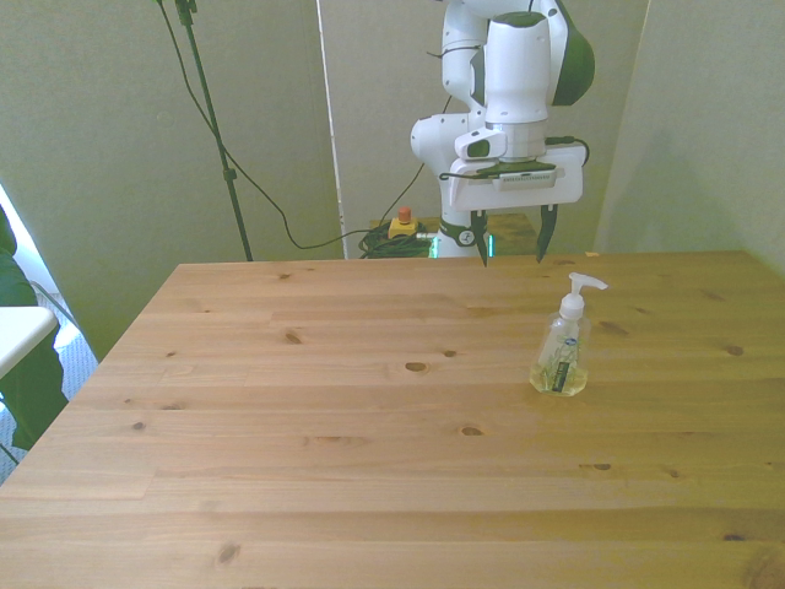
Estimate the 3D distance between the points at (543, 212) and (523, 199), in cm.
4.4
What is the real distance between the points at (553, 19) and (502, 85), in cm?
20.9
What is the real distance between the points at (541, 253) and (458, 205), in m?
0.159
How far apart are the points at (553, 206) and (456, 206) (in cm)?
14.7
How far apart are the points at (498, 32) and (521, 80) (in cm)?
6.6
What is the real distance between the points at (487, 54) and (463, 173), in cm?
15.5
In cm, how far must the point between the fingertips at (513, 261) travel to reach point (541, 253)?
4.6
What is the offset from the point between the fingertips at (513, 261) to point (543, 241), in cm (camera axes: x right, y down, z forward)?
4.1, -3.1, -2.8
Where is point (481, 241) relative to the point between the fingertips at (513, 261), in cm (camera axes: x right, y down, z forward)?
-5.7, -3.1, -2.8
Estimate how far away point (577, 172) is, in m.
0.700
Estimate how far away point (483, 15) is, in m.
0.836
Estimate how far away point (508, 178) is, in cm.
70.7
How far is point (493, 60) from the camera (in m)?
0.629
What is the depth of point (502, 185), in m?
0.709
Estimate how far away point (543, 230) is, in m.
0.748
